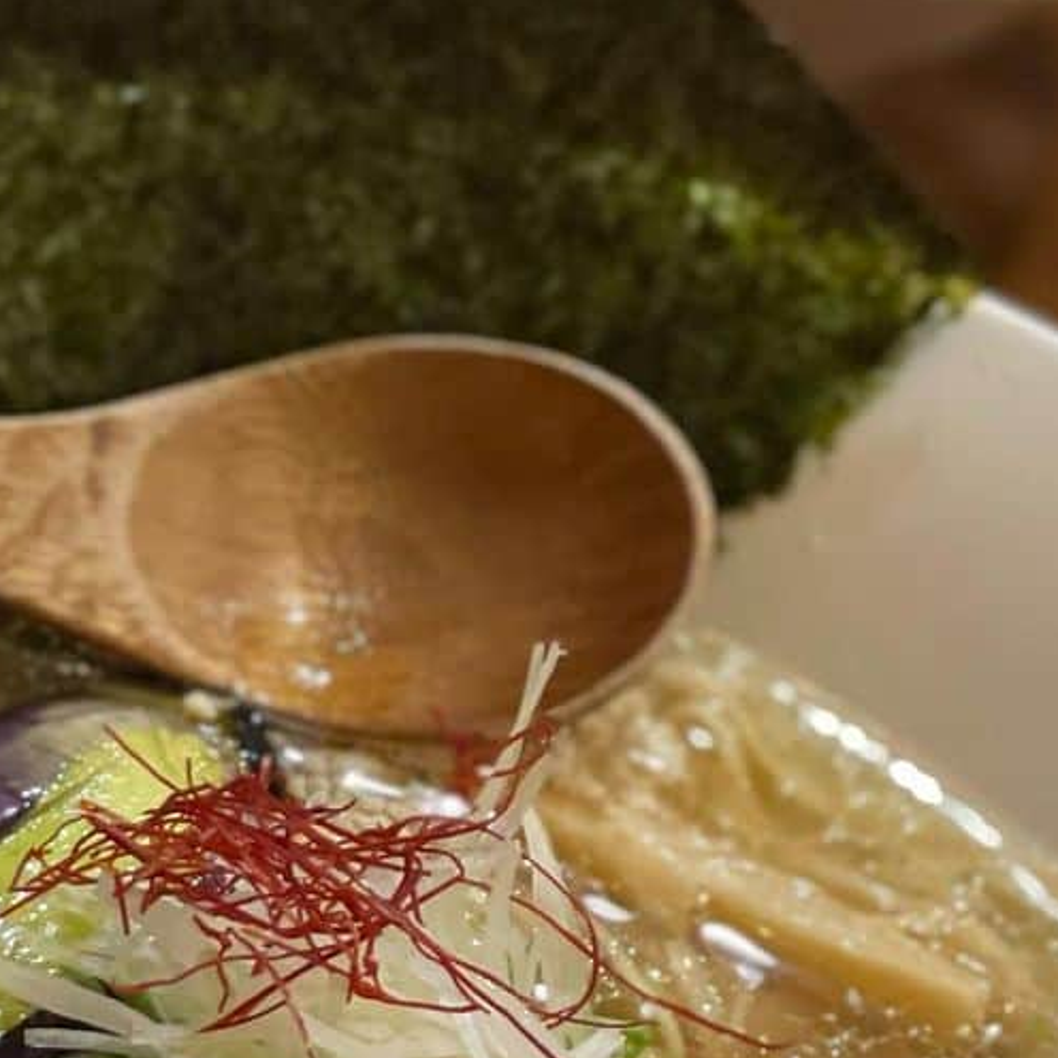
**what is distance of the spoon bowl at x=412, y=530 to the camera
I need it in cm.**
37.5 centimetres

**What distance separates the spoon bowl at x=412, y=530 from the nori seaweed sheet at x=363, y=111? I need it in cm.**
3.9 centimetres

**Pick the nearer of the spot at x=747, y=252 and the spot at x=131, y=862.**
the spot at x=131, y=862

